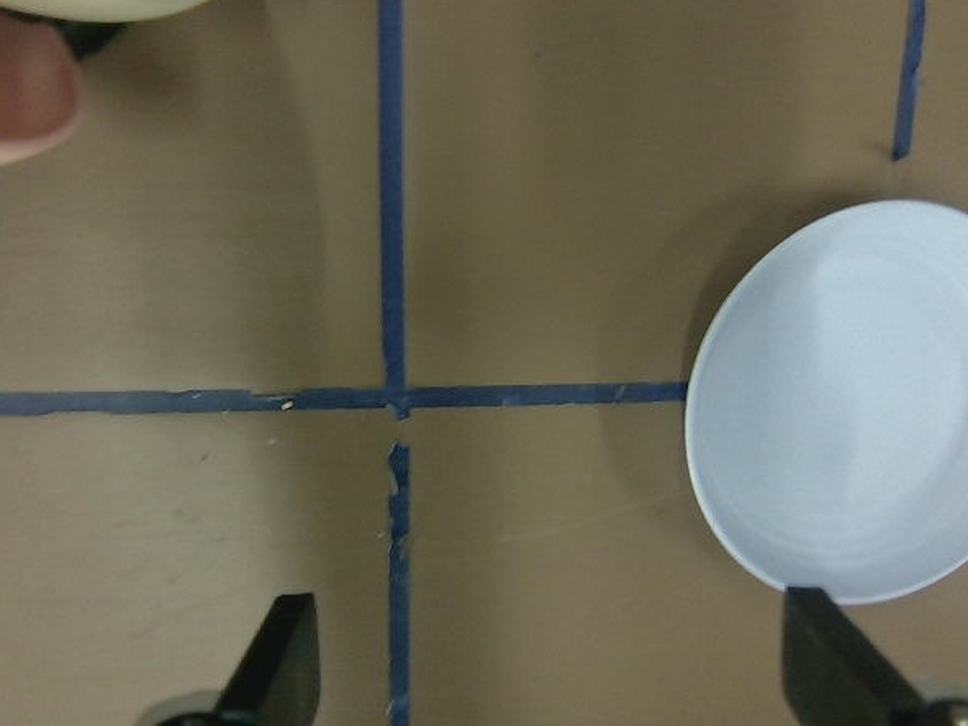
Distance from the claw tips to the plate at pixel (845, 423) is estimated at 29 cm.
